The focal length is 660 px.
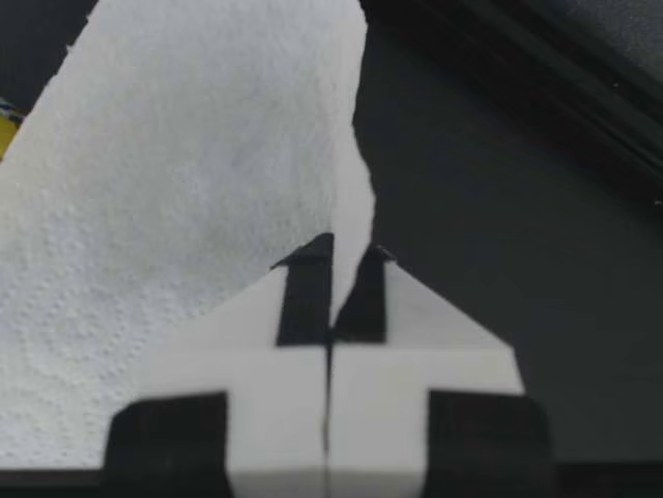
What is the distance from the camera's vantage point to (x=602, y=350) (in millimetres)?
229

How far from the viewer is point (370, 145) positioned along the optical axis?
228 millimetres

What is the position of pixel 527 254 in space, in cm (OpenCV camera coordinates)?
(7.0, -0.1, 23.1)

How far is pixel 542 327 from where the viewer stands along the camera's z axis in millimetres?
227

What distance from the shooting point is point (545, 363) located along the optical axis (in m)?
0.224

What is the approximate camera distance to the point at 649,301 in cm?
23.6

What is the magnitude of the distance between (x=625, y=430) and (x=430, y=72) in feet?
0.466

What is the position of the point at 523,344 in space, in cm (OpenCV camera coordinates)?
(6.6, 2.9, 22.4)

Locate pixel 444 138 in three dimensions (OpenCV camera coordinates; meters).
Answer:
(0.041, -0.043, 0.234)

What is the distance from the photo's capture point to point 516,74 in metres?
0.232

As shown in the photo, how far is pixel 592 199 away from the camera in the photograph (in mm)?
240

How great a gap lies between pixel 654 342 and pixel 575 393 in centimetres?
3.7

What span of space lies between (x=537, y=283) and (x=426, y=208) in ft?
0.154

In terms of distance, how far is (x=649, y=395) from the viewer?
0.229m

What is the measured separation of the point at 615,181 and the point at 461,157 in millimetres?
59

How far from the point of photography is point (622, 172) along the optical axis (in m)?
0.239

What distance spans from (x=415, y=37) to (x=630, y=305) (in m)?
0.122

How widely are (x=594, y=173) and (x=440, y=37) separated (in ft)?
0.247
